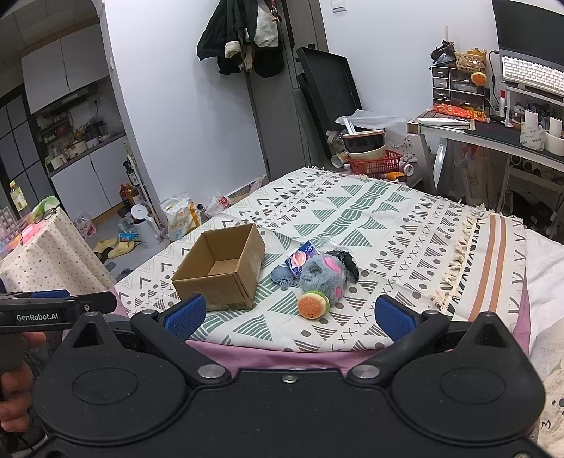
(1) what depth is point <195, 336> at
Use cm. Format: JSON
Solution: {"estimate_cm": 47.4}
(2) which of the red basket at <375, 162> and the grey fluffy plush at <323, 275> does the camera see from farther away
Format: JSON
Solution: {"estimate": "red basket"}
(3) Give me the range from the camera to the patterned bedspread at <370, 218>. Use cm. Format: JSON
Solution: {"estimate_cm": 70.7}
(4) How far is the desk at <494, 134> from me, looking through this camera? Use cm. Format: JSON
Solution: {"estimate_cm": 55.9}
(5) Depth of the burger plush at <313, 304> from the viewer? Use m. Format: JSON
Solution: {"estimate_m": 0.463}
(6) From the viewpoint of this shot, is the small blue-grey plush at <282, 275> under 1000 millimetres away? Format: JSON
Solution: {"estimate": true}
